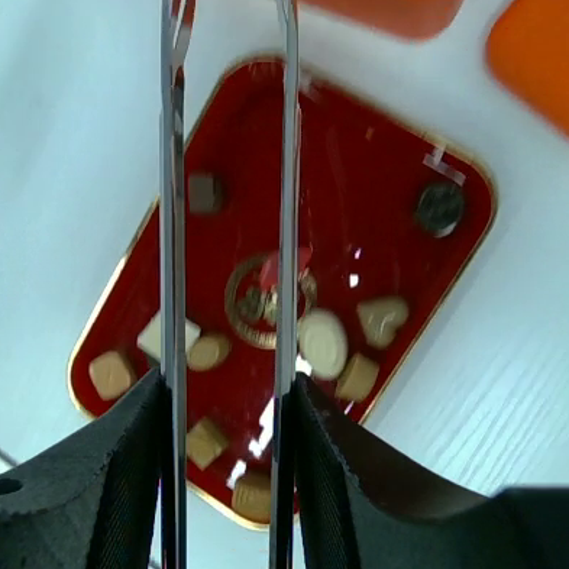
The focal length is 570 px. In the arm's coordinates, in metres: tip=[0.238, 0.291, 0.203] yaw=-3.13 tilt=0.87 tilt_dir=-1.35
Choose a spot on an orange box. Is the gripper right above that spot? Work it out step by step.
Orange box: pixel (411, 5)
Going straight down, the gripper lands at: (309, 338)
Error right in the picture ≈ 0.053 m
Error up in the picture ≈ 0.161 m
Picture right, in the arm's axes = (cos(yaw), sin(yaw)) = (cos(-3.13), sin(-3.13)) = (-1.000, -0.012)
Picture up, in the arm's axes = (-sin(yaw), cos(yaw)) = (0.012, -1.000)
Move = error right × picture right + error up × picture up = 0.053 × (-1.000, -0.012) + 0.161 × (0.012, -1.000) = (-0.051, -0.162) m
New position = tip + move = (0.238, 0.291) + (-0.051, -0.162) = (0.187, 0.129) m
Distance to move = √((-0.051)² + (-0.162)²) = 0.170 m
Lined up (within 0.02 m)? 0.170 ≥ 0.02, so no
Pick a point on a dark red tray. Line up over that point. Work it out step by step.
Dark red tray: pixel (367, 168)
Going straight down, the gripper lands at: (309, 338)
Error right in the picture ≈ 0.031 m
Error up in the picture ≈ 0.095 m
Picture right, in the arm's axes = (cos(yaw), sin(yaw)) = (cos(-3.13), sin(-3.13)) = (-1.000, -0.012)
Picture up, in the arm's axes = (-sin(yaw), cos(yaw)) = (0.012, -1.000)
Move = error right × picture right + error up × picture up = 0.031 × (-1.000, -0.012) + 0.095 × (0.012, -1.000) = (-0.030, -0.095) m
New position = tip + move = (0.238, 0.291) + (-0.030, -0.095) = (0.208, 0.196) m
Distance to move = √((-0.030)² + (-0.095)²) = 0.100 m
Already lined up (within 0.02 m)? 0.100 ≥ 0.02, so no
